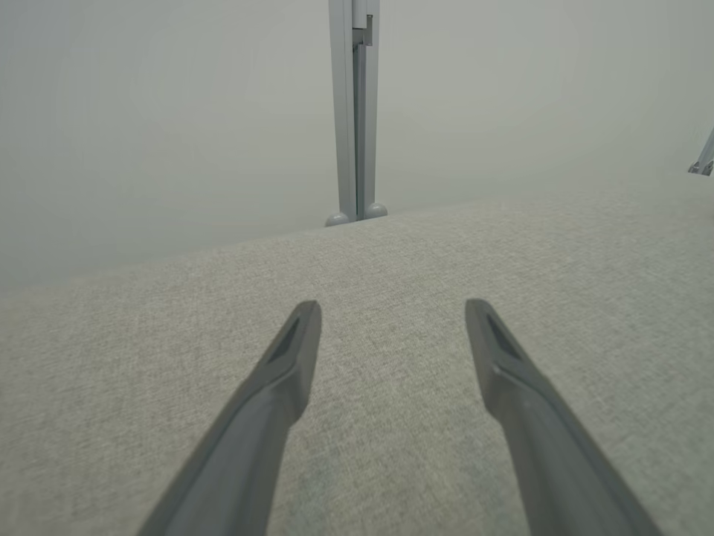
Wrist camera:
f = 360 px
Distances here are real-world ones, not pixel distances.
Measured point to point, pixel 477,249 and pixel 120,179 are 0.43 metres apart.
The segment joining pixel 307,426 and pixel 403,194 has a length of 0.55 metres.
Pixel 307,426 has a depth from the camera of 0.13 metres.
